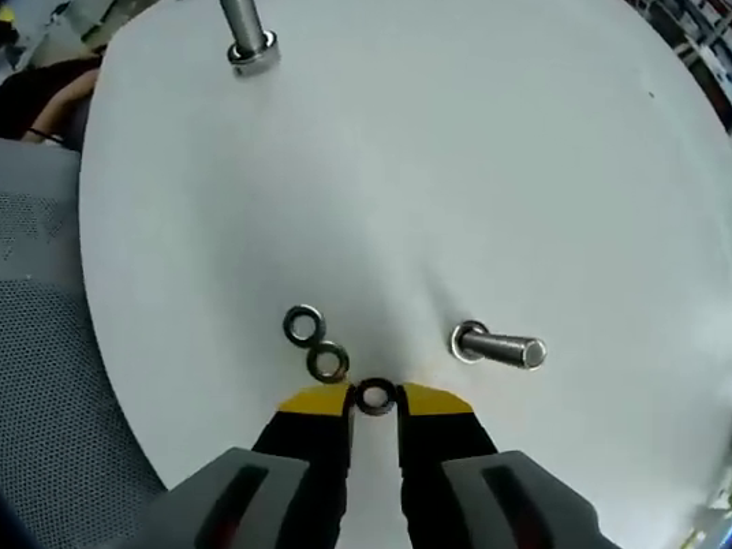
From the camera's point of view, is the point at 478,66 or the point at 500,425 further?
the point at 478,66

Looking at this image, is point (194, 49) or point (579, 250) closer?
point (579, 250)

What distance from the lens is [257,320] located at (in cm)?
12.9

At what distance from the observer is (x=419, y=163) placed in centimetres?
14.1

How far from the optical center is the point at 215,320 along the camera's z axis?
0.423ft

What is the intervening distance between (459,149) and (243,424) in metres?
0.184

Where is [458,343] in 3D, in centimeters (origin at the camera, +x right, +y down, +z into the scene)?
(4.1, 3.1, 12.3)

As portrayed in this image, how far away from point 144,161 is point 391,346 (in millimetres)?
196

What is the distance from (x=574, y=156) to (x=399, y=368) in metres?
0.174

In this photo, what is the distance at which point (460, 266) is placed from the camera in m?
0.133

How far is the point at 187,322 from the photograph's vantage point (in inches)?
5.05

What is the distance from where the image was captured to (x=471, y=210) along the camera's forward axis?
0.137 metres

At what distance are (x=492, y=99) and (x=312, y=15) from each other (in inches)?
6.37

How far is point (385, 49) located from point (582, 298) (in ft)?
0.668

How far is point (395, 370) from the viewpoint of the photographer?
0.126 metres

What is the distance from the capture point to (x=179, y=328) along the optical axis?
0.128 meters

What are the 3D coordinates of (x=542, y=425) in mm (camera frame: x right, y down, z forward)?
(97, 85, 121)

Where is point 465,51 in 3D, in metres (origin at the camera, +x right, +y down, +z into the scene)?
(0.074, -0.163, 0.156)

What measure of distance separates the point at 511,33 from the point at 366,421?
31.2 cm

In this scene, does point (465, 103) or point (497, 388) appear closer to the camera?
point (497, 388)

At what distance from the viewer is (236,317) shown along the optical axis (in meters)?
0.129
